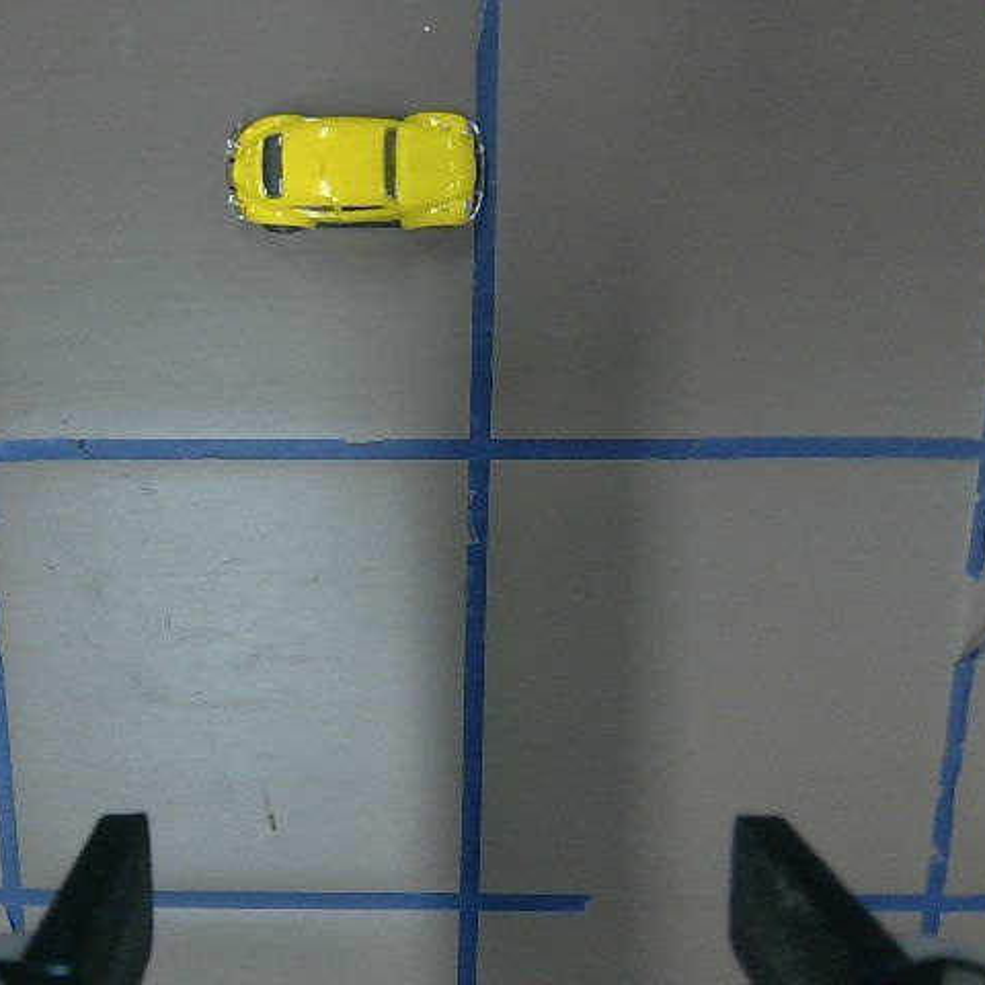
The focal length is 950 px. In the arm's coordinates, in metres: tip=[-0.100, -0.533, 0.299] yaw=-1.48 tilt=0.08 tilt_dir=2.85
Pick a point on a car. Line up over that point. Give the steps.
Car: pixel (302, 173)
Where the gripper would land: (405, 500)
Error right in the picture ≈ -0.044 m
Error up in the picture ≈ 0.148 m
Picture right, in the arm's axes = (cos(yaw), sin(yaw)) = (cos(-1.48), sin(-1.48)) = (0.091, -0.996)
Picture up, in the arm's axes = (-sin(yaw), cos(yaw)) = (0.996, 0.091)
Move = error right · picture right + error up · picture up = -0.044 · (0.091, -0.996) + 0.148 · (0.996, 0.091) = (0.143, 0.057) m
Target = tip + move = (-0.100, -0.533) + (0.143, 0.057) = (0.043, -0.476) m
Length of the move = √(0.143² + 0.057²) = 0.154 m
Already lined up (within 0.02 m)? 0.154 ≥ 0.02, so no
